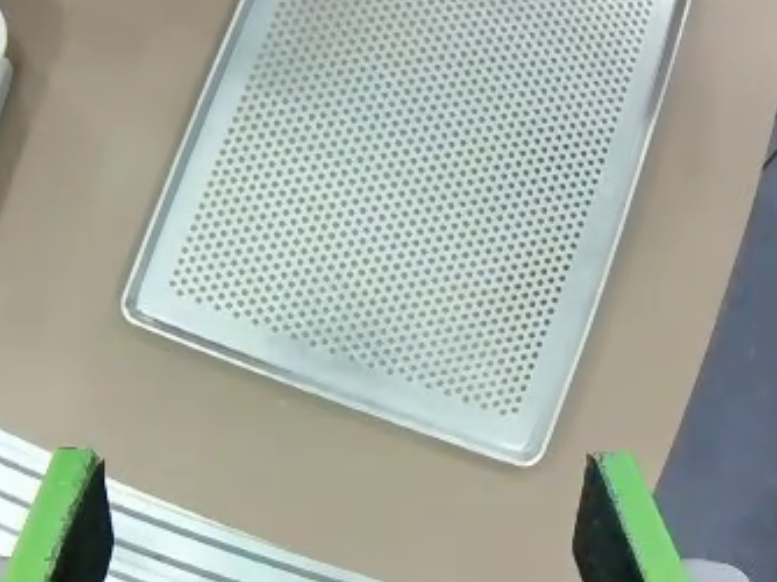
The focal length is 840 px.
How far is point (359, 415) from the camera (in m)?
0.566
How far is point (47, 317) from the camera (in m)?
0.565
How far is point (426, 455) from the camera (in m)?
0.565
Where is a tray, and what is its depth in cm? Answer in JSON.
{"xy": [417, 126], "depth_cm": 58.1}
